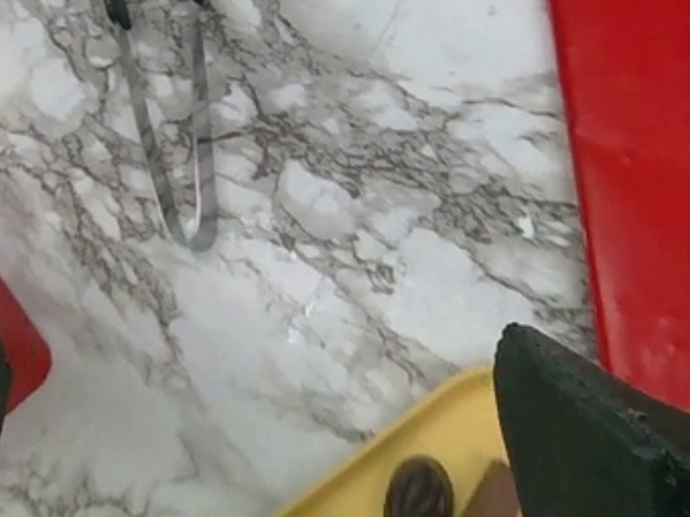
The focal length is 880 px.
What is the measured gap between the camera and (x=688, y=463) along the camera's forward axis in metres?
0.09

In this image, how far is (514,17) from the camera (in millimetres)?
366

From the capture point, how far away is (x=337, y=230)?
356 millimetres

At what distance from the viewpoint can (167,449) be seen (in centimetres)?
34.6

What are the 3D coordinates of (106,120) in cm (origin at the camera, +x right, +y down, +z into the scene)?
(-10.7, -6.2, 38.5)

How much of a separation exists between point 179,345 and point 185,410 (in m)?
0.03

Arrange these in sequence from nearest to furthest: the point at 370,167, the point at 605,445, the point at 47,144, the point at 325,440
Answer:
the point at 605,445
the point at 325,440
the point at 370,167
the point at 47,144

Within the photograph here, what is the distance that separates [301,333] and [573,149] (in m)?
0.13

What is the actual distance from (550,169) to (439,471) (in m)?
0.12

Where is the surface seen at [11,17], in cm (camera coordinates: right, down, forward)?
(-16.0, -11.5, 40.6)

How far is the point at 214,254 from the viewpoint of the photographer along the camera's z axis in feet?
1.19

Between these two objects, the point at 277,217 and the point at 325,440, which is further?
the point at 277,217

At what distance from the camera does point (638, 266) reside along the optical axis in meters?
0.33

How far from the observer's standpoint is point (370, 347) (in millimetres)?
343

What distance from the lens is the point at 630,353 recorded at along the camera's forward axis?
325 millimetres

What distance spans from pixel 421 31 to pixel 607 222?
110 mm

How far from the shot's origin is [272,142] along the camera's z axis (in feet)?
1.21

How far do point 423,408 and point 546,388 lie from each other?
201 mm

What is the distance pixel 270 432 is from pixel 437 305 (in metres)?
0.08

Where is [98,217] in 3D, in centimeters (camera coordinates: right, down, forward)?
(-10.7, -1.8, 37.4)

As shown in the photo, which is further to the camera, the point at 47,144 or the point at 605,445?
the point at 47,144

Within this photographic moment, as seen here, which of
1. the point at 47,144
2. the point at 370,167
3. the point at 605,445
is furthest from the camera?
the point at 47,144

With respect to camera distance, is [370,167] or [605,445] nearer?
[605,445]
